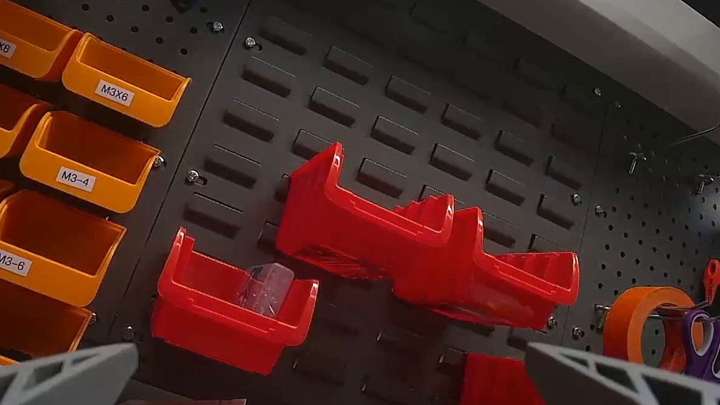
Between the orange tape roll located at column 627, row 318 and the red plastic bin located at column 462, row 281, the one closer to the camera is the red plastic bin.
